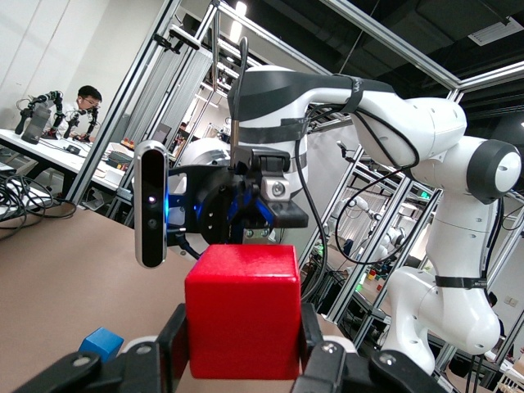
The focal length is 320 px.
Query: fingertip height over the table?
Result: 34.0 cm
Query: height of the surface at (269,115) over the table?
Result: 47.4 cm
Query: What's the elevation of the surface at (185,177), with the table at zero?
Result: 37.5 cm
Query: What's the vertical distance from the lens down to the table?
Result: 40.9 cm
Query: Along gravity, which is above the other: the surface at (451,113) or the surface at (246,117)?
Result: the surface at (451,113)
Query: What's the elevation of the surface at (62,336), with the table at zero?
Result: 0.0 cm
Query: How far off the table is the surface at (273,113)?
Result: 47.8 cm
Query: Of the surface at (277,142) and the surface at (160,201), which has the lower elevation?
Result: the surface at (160,201)
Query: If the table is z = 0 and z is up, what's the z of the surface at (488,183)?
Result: 57.5 cm
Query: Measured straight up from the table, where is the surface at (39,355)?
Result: 0.0 cm
